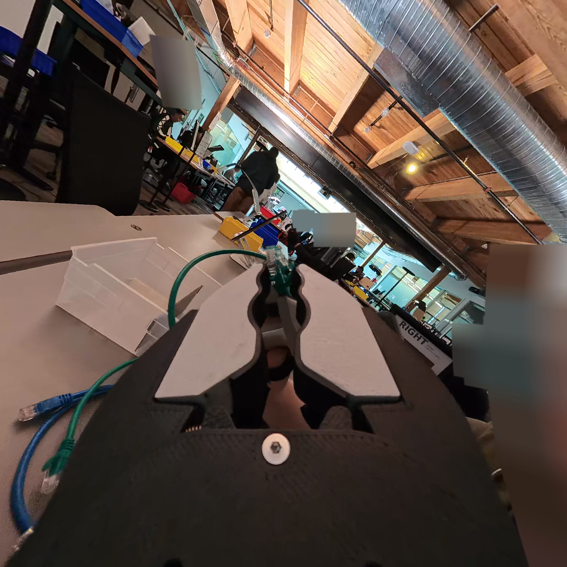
Query: The spot at pixel (521, 4) or the spot at pixel (406, 143): which one is nearer the camera?
Result: The spot at pixel (521, 4)
Query: Give me the range from the camera to the spot at pixel (312, 274). Use millimetres. Roughly is fine.
Result: 115 mm
Query: So how much further back is the spot at pixel (91, 327) than the spot at pixel (282, 277), then, in millimetres? Roughly is fine.
Result: 232 mm
Query: How do the spot at pixel (160, 154) and the spot at pixel (314, 360) compare, which is closer to the camera?
Result: The spot at pixel (314, 360)
Query: How far apart are the spot at pixel (521, 4) and the spot at pixel (282, 277) in real space, point to point, in millimetres? Roughly is fine.
Result: 2652 mm
Query: distance between the spot at pixel (312, 274) and the spot at pixel (314, 360), in millimetres? Roughly is fine.
Result: 51 mm
Query: Give the 3D distance separating the spot at pixel (160, 154) and the spot at pixel (91, 327). Use millimetres. Roughly is fine.
Result: 4694 mm
